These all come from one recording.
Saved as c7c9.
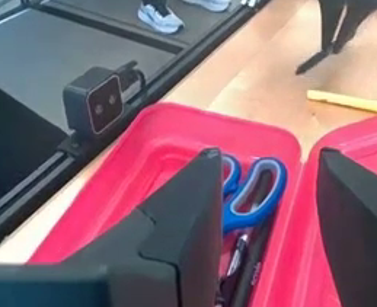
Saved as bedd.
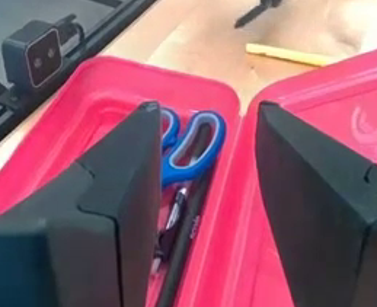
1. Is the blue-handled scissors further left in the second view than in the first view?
Yes
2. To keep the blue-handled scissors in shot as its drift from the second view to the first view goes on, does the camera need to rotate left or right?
Right
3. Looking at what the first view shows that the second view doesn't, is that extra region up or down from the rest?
Up
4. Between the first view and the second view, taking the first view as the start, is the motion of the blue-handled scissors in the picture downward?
No
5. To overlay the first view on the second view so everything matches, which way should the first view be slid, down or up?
Up
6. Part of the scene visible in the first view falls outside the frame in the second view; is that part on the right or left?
Left
